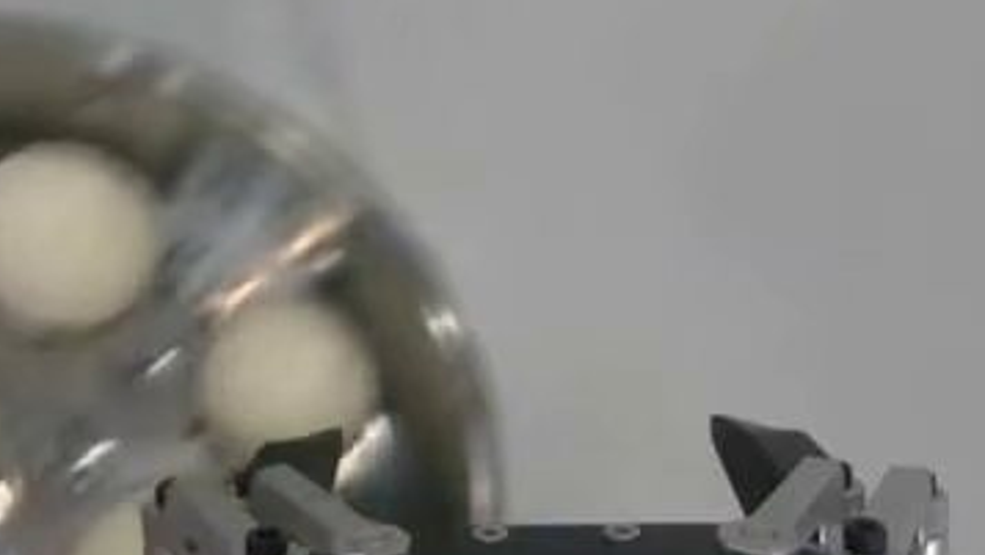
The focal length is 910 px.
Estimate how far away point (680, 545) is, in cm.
16.3
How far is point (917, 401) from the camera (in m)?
0.434
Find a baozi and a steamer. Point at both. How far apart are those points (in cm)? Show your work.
Baozi: pixel (56, 230), depth ≈ 34.8 cm
Steamer: pixel (434, 371), depth ≈ 39.1 cm
Gap across the image ≈ 15.5 cm
Depth gap = 39.1 − 34.8 = 4.3 cm
Total distance = √(gap across the image² + depth gap²) = √(15.5² + 4.3²) = 16.1 cm
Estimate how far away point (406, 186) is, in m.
0.724
